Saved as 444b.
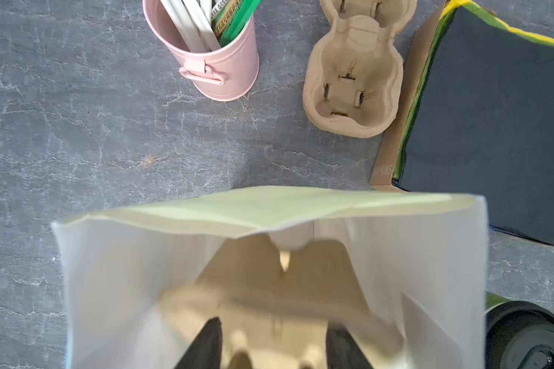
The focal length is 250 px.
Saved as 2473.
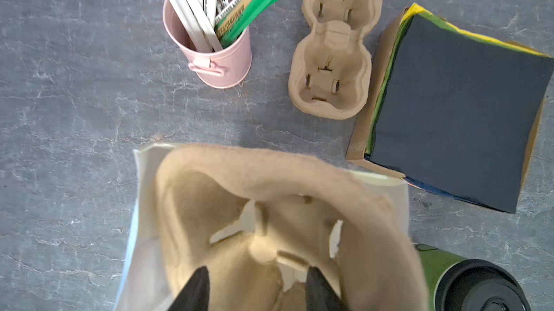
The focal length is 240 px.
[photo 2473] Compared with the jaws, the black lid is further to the right in the image.
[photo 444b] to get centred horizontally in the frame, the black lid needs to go left.
